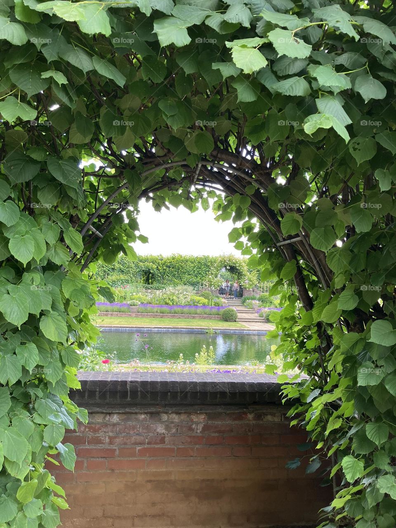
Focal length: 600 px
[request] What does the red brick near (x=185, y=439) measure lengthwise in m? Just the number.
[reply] 0.21
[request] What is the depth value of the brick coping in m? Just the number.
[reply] 3.44
